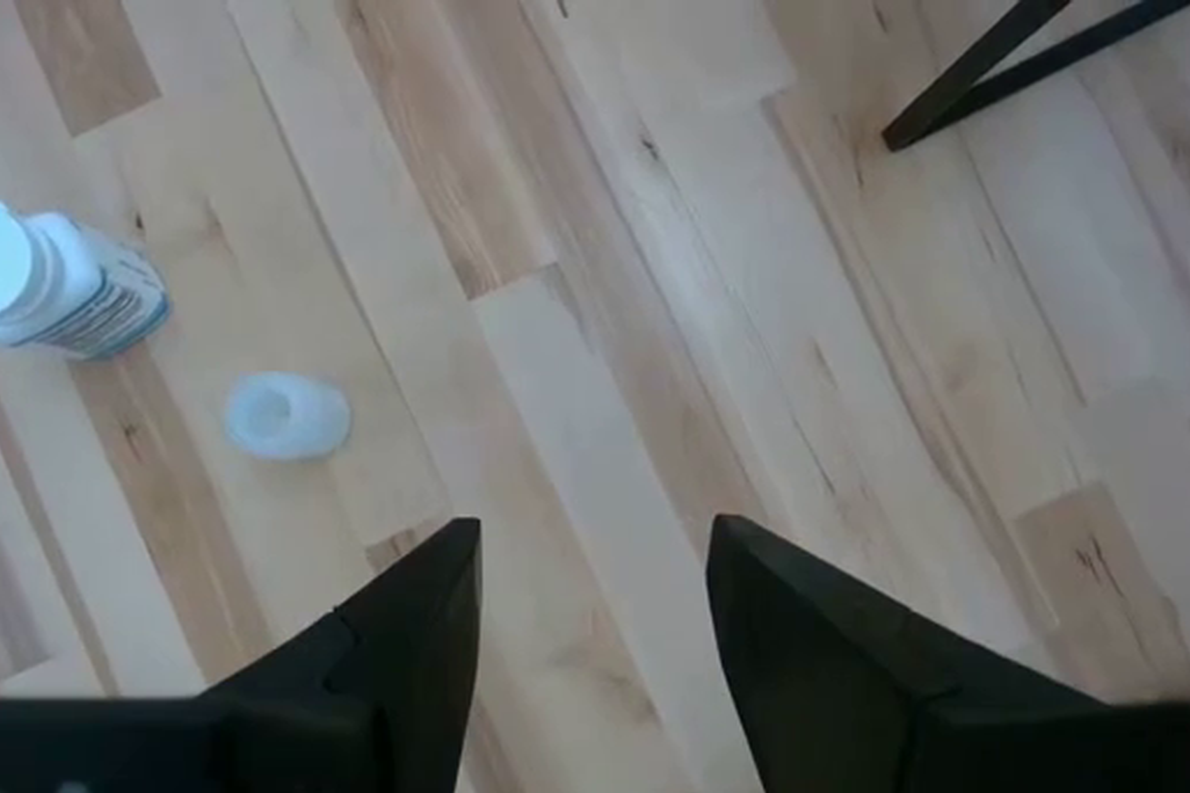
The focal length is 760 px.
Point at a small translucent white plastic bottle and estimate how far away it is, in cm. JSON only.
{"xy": [56, 288], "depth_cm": 27.4}
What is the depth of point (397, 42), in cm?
34.2
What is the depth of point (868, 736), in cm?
6.5
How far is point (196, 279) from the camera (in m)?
0.341
